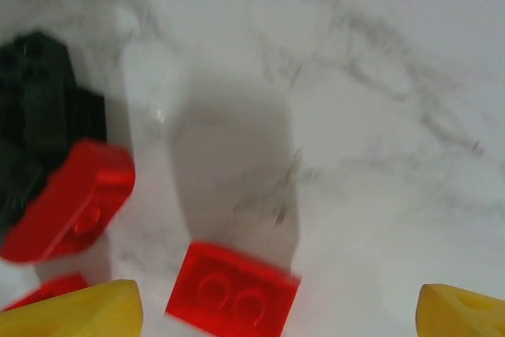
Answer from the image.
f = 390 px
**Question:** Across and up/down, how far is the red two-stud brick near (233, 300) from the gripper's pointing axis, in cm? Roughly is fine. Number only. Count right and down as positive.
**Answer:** [-2, 5]

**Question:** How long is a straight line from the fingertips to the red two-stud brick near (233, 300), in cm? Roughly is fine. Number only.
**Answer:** 7

